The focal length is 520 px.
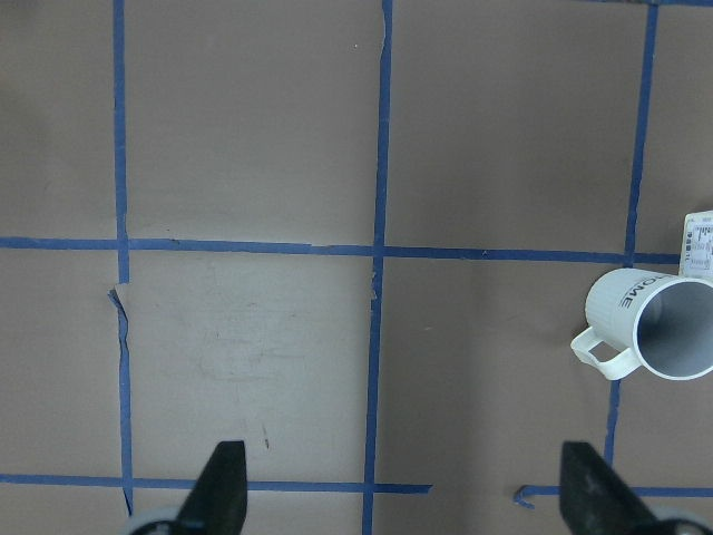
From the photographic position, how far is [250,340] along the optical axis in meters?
0.498

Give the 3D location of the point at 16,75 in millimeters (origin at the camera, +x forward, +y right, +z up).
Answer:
(465, -311, 176)

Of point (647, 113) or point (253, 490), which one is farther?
point (253, 490)

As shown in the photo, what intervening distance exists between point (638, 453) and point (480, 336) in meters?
0.204

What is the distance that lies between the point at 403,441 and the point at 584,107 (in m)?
0.362

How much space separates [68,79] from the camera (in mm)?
466

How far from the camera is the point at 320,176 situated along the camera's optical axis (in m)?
0.481

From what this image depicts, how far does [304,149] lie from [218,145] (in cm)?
7.9

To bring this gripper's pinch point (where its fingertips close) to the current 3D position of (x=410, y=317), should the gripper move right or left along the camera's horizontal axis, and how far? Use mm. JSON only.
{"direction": "right", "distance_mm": 37}

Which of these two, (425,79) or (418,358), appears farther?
(418,358)

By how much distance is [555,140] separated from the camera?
0.481 meters

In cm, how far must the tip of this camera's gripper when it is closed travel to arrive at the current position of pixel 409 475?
38.9

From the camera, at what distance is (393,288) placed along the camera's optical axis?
0.495 meters

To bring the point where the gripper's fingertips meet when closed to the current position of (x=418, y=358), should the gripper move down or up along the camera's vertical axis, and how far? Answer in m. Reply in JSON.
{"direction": "down", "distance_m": 0.029}

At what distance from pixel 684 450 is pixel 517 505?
0.178 meters

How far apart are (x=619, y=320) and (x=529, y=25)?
27.4 cm

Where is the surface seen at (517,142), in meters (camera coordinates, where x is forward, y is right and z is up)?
(0.481, 0.147, 0.119)

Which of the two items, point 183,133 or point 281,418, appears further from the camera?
point 281,418

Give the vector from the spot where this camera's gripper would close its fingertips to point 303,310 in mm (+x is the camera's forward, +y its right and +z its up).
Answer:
(335, -66, 18)

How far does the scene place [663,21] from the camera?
0.470 meters

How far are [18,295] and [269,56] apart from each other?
1.070 ft

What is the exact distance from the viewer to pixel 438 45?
46.9cm

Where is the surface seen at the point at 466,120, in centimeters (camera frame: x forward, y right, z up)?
(47.8, 9.9, 13.7)

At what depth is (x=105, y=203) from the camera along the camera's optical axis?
480mm

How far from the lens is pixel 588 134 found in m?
0.481
